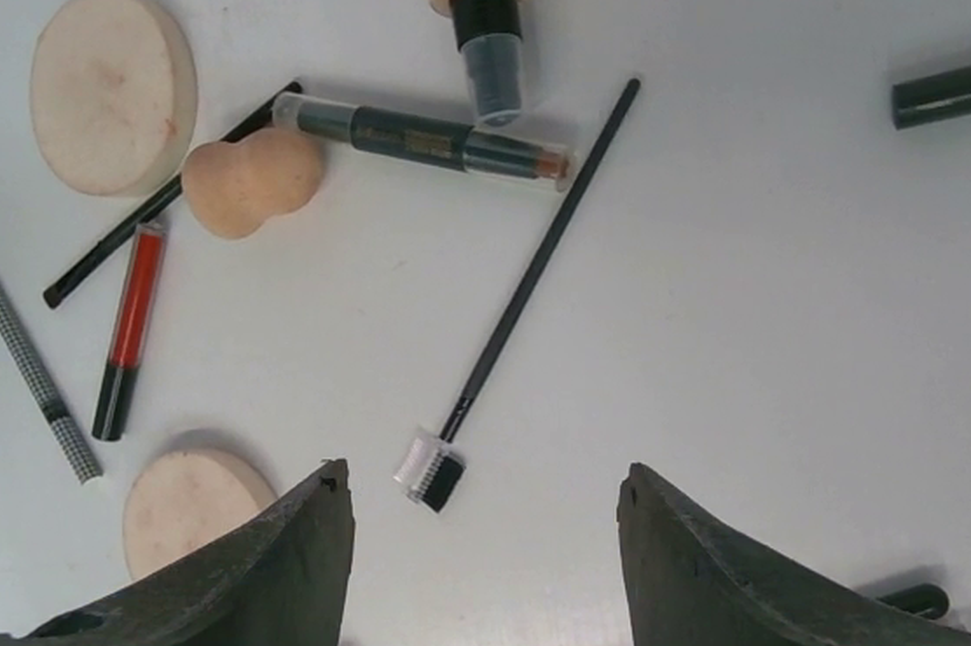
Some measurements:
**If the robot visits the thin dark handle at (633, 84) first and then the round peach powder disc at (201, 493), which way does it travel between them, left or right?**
left

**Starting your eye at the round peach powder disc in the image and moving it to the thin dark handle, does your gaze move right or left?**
right

